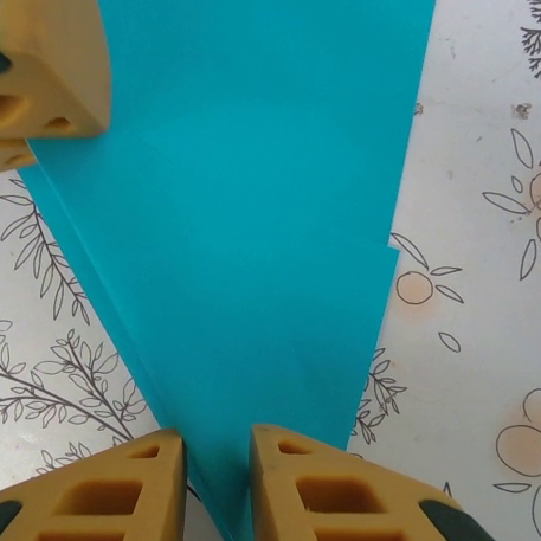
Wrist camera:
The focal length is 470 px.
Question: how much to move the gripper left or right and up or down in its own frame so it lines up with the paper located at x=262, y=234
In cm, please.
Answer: 1 cm to the right, 3 cm up

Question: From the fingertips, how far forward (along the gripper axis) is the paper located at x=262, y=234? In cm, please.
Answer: 3 cm

